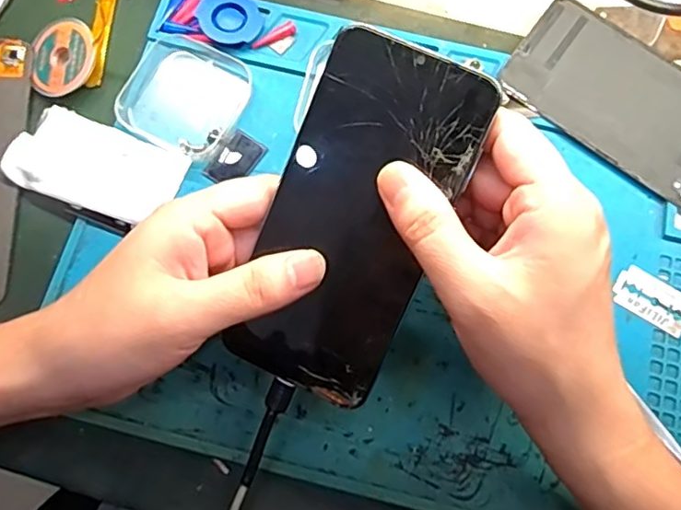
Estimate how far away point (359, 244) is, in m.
0.252
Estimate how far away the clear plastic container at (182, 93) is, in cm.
34.5
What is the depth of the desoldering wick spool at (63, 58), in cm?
34.2
